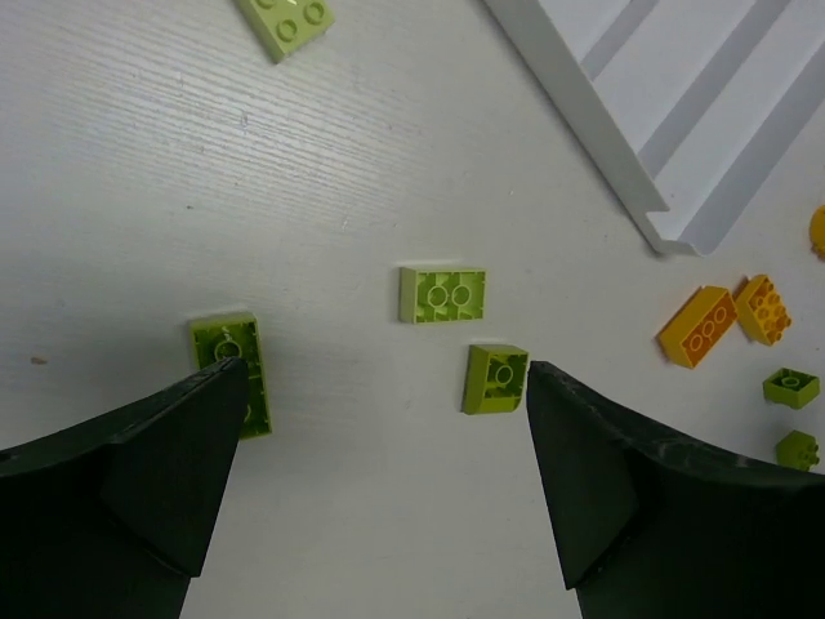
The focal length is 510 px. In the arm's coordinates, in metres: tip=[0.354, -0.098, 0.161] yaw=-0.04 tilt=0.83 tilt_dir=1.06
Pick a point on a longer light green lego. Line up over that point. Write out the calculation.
Longer light green lego: at (219, 335)
Going straight down, the gripper lands at: (277, 305)
Offset right in the image ≈ -0.034 m
Offset up in the image ≈ -0.011 m
Image right, in the arm's axes = (cos(yaw), sin(yaw)) = (cos(-0.04), sin(-0.04)) = (0.999, -0.040)
Image up, in the arm's axes = (-sin(yaw), cos(yaw)) = (0.040, 0.999)
Move = offset right × image right + offset up × image up = -0.034 × (0.999, -0.040) + (-0.011) × (0.040, 0.999) = (-0.034, -0.010) m
New position = tip + move = (0.354, -0.098) + (-0.034, -0.010) = (0.320, -0.108) m
Length of the move = √((-0.034)² + (-0.010)²) = 0.035 m
Lined up before moving (within 0.02 m)? 0.035 ≥ 0.02, so no
